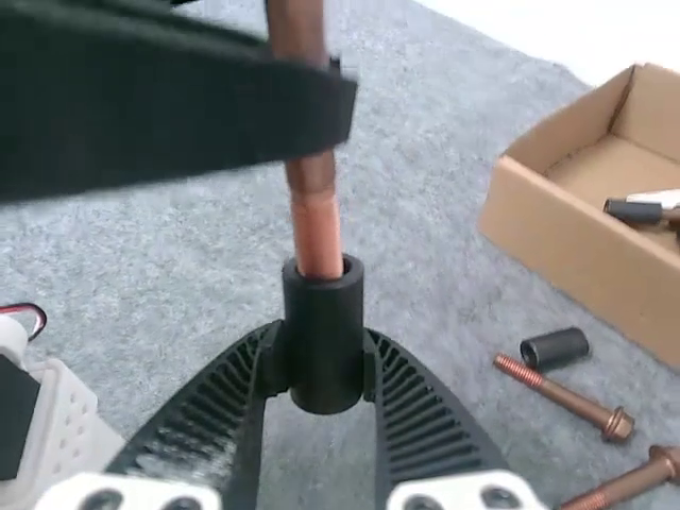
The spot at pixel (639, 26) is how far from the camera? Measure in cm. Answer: 42.2 cm.
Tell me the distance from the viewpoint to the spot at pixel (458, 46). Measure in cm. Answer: 51.9 cm.
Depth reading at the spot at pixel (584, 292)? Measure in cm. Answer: 30.1 cm.
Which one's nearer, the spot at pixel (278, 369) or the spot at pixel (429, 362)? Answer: The spot at pixel (278, 369).
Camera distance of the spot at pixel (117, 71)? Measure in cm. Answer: 8.7 cm.
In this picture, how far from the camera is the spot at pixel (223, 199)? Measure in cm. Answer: 37.1 cm.
